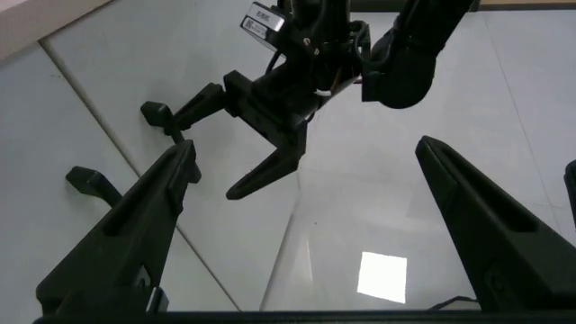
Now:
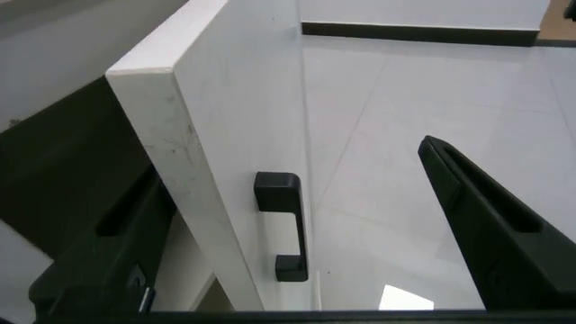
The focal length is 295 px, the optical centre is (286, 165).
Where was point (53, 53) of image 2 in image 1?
[140, 28]
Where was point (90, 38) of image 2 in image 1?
[157, 17]
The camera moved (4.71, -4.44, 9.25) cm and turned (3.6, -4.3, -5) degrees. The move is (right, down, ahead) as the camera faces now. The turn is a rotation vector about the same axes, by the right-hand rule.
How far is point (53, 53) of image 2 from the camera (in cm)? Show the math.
Match in image 1: (140, 28)
Lens distortion: small
Without the rotation = (140, 28) rotated by (-3.6, 4.3, 5) degrees = (181, 43)
Shift in x = 181 - 53 = 128 px
Pixels from centre = 181 - 286 = -105 px
Depth = (focal length × move right - pixels from centre × move ahead) / shift = (295 × 4.71 - (-105) × 9.25) / 128 = (1389.45 - (-971.25)) / 128 = 2360.7 / 128 = 18.4 cm
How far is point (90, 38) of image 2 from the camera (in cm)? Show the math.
Match in image 1: (157, 17)
Lens distortion: small
Without the rotation = (157, 17) rotated by (-3.6, 4.3, 5) degrees = (198, 34)
Shift in x = 198 - 90 = 108 px
Pixels from centre = 198 - 286 = -88 px
Depth = (focal length × move right - pixels from centre × move ahead) / shift = (295 × 4.71 - (-88) × 9.25) / 108 = (1389.45 - (-814)) / 108 = 2203.45 / 108 = 20.4 cm
